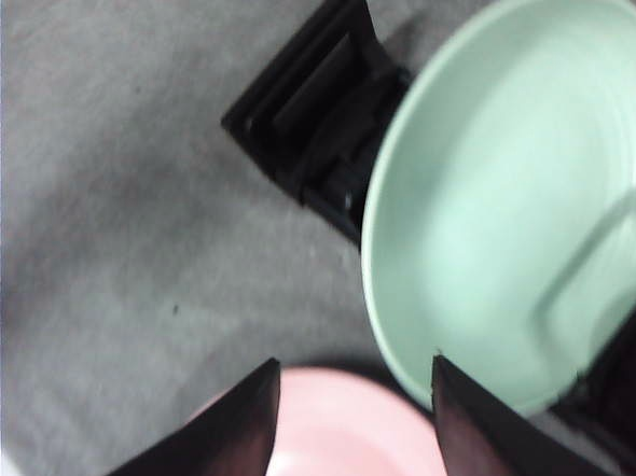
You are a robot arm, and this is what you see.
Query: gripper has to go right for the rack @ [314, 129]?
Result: no
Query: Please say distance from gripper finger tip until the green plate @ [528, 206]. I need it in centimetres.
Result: approx. 17.1 cm
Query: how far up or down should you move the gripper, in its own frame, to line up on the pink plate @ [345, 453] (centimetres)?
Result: 14.8 cm down
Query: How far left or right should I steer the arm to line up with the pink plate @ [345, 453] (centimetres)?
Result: 0.6 cm to the left
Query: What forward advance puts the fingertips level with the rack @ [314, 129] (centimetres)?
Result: approx. 22.6 cm
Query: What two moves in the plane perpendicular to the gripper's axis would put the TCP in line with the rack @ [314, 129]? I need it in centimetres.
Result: 2.6 cm to the left and 3.4 cm up
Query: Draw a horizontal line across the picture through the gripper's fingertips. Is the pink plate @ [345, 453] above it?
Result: no
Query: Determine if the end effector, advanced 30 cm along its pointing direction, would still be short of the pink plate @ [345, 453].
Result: no
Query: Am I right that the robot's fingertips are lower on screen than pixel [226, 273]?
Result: yes
